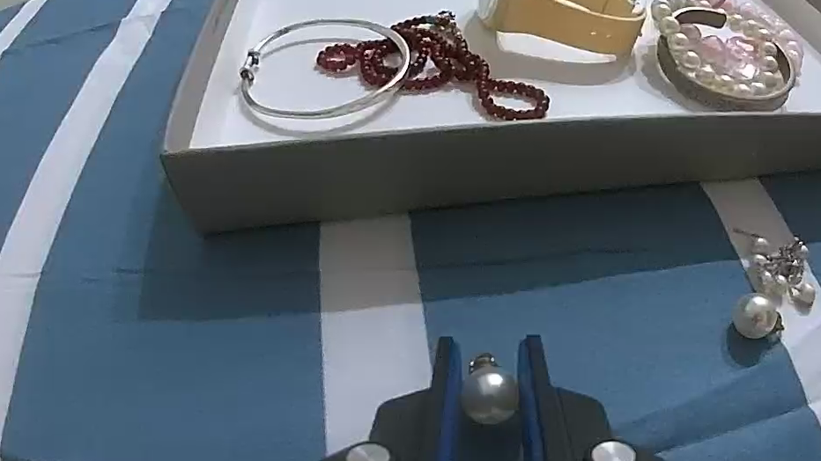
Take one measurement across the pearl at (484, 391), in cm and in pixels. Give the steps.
True size ≈ 1.4 cm
Endpoints: (468, 375), (511, 417)
Size in the image = √((511 − 468)² + (417 − 375)²) = 60 px
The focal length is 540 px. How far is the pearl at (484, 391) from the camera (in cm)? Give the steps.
Depth = focal length × true size ÷ size in the image = 540 × 1.4 ÷ 60 = 12.6 cm
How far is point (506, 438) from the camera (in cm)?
12.4
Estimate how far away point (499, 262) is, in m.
0.158
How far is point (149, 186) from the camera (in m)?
0.167
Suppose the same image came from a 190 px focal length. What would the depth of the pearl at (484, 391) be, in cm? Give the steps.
Depth = focal length × true size ÷ size in the image = 190 × 1.4 ÷ 60 = 4.4 cm
